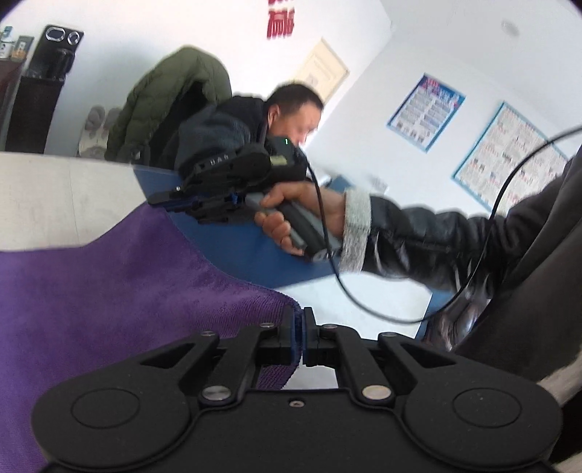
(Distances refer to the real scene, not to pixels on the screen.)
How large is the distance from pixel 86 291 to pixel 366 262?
1.231 ft

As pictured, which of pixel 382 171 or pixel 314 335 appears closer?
pixel 314 335

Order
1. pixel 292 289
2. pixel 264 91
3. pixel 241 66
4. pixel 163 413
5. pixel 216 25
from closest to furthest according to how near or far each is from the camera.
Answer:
pixel 163 413
pixel 292 289
pixel 216 25
pixel 241 66
pixel 264 91

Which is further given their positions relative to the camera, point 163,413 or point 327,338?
point 327,338

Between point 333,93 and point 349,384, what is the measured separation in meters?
3.537

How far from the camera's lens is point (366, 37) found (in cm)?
250.6

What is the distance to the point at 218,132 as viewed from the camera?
687mm

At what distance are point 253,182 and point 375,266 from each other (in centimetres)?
21.2

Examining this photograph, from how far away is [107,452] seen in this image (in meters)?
0.035

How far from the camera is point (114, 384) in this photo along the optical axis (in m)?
0.057

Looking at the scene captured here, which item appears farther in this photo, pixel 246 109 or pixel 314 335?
pixel 246 109

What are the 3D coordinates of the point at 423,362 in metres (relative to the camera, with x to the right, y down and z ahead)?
(0.042, 0.036, 0.082)

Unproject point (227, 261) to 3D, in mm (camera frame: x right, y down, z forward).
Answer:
(-130, 10, 500)

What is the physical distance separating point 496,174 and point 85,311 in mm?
3504

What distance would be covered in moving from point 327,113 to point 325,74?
0.625m

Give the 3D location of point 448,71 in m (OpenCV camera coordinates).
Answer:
(1.867, -2.280, 2.483)

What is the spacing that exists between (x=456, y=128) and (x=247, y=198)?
327.6 cm

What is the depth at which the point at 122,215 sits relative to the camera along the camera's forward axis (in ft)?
1.307

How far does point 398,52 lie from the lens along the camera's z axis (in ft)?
8.907

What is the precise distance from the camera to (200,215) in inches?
14.08

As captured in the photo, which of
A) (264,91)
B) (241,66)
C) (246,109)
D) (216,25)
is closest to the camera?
(246,109)

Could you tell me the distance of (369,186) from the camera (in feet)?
10.368

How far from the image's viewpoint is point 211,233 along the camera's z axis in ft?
1.784
